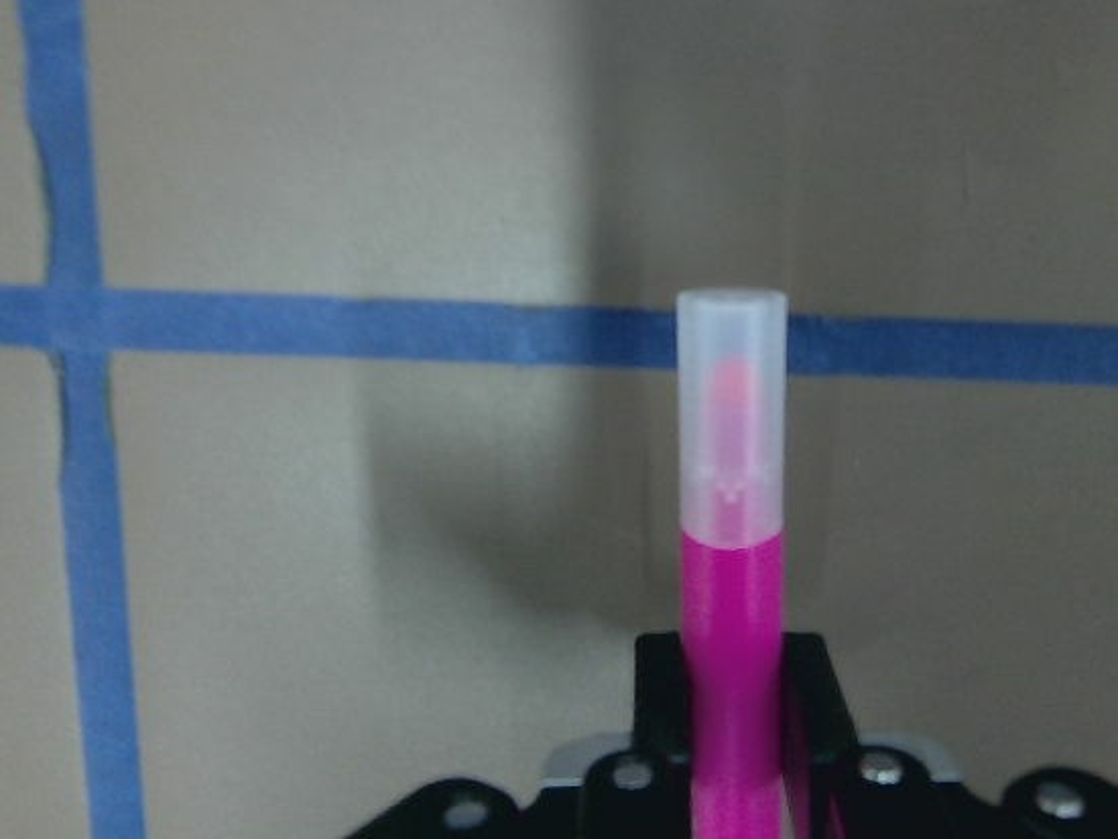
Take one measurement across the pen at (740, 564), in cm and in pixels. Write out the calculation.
Physical span ≈ 1.5 cm
Edge pixels: (684, 564), (781, 564)
Apparent span = 781 − 684 = 97 px
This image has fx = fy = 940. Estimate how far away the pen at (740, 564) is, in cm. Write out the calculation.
Distance = focal length × physical span / apparent span = 940 × 1.5 / 97 = 14.5 cm
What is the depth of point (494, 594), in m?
0.18
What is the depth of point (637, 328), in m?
0.17
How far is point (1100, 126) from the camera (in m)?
0.17
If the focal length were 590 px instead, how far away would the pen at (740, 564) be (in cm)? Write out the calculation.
Distance = focal length × physical span / apparent span = 590 × 1.5 / 97 = 9.1 cm
